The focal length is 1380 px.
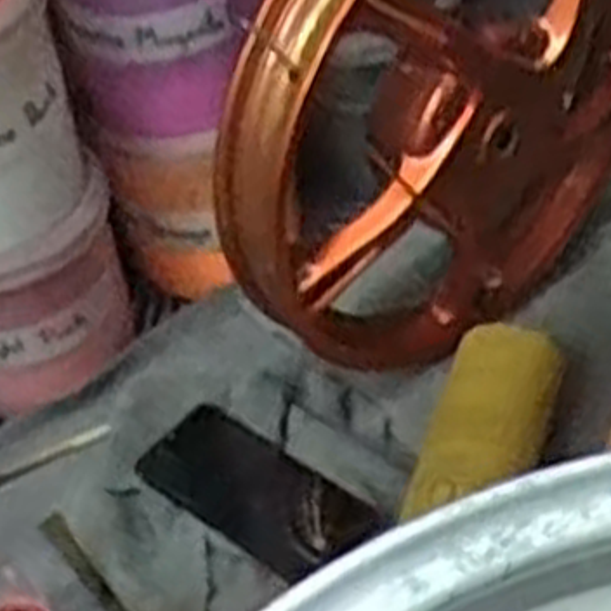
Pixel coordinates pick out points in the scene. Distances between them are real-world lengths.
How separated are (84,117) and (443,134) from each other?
0.261 metres

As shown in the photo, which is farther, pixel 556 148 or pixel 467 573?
pixel 556 148

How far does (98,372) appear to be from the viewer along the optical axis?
3.380 ft

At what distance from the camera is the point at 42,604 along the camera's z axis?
0.883m

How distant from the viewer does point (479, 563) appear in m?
0.292

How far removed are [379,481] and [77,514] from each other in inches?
8.04

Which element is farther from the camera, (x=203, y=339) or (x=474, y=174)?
(x=203, y=339)

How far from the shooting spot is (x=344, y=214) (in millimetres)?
1112

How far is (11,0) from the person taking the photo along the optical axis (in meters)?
0.843

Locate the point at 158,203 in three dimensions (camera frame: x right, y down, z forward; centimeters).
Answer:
(-10.7, -7.4, 103.6)

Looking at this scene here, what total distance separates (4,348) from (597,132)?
1.537 ft

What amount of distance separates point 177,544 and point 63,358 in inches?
6.72

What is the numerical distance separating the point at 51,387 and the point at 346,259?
0.908ft

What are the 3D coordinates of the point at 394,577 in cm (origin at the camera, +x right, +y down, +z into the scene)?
(1.9, 5.7, 28.8)

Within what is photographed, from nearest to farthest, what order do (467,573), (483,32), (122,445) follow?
1. (467,573)
2. (483,32)
3. (122,445)

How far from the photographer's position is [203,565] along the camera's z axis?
0.920 metres

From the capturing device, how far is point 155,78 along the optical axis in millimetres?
951

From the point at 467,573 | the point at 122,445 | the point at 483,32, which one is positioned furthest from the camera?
the point at 122,445

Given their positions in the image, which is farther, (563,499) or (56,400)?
(56,400)

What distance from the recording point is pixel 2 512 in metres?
1.002

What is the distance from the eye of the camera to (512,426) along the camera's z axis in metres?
0.920

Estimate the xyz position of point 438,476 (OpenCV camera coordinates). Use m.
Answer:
(0.087, 0.112, 0.897)

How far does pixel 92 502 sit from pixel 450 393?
25.2 cm
